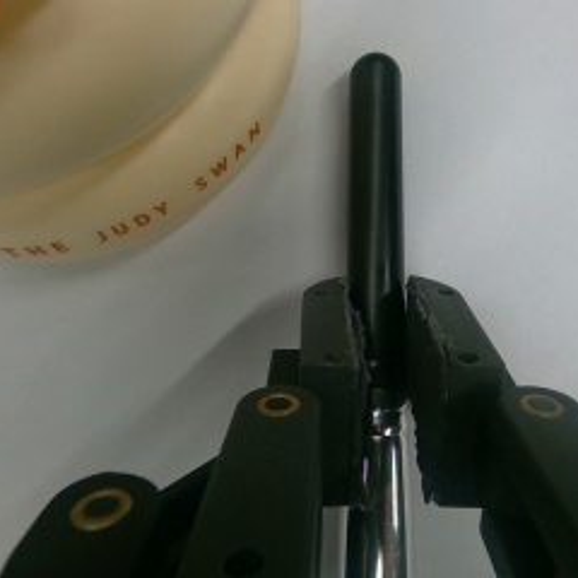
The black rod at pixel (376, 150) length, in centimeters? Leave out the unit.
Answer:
6.2
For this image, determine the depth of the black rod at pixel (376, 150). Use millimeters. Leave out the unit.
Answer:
93
